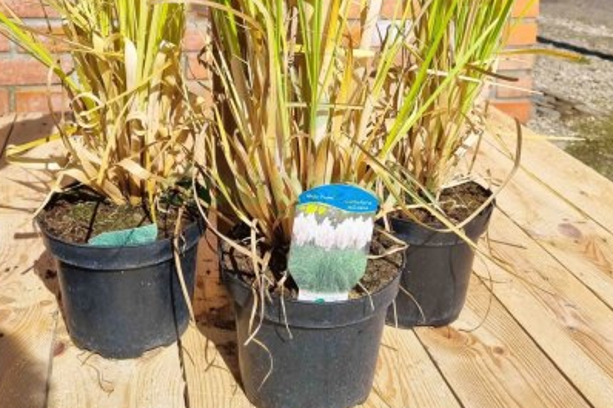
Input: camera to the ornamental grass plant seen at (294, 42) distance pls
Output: 4.1 ft from the camera.
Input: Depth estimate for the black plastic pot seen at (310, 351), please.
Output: Estimated at 4.0 ft.
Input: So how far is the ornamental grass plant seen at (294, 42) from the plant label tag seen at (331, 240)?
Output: Around 0.7 ft, point to point.
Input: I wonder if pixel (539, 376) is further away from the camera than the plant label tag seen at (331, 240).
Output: yep
